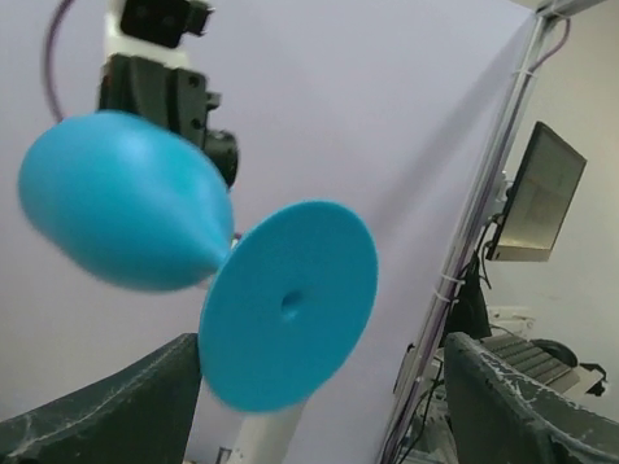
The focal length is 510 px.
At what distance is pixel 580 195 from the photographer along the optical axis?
7.256ft

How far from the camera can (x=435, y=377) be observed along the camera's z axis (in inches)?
34.60

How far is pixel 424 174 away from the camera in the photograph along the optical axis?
0.848 meters

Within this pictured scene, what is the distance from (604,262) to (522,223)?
188.4 cm

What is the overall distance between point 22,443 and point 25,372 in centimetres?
97.4

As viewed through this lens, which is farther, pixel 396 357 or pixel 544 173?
pixel 396 357

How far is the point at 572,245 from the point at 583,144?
462 mm

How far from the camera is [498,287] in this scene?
2274 mm

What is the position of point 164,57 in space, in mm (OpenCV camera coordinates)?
(-98, -118, 358)

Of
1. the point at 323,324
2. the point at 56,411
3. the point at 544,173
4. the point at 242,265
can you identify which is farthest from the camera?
the point at 544,173

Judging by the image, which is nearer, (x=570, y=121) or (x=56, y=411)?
(x=56, y=411)

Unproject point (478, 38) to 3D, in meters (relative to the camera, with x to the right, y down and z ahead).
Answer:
(0.273, -0.313, 0.807)

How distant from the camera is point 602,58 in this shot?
2.104 metres

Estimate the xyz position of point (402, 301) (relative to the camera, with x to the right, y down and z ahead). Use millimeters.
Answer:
(168, 125, 892)

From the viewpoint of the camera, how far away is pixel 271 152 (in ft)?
2.749

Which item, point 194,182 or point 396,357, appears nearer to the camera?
point 194,182

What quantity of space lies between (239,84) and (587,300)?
2.151 m

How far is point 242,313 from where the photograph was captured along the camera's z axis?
0.482 ft

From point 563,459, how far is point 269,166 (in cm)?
79.6

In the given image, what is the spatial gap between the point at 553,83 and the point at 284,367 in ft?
7.639

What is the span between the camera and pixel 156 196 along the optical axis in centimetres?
23.6

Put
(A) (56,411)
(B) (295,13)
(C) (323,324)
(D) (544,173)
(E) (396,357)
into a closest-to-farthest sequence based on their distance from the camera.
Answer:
1. (A) (56,411)
2. (C) (323,324)
3. (D) (544,173)
4. (B) (295,13)
5. (E) (396,357)

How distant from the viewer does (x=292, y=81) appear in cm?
81.7
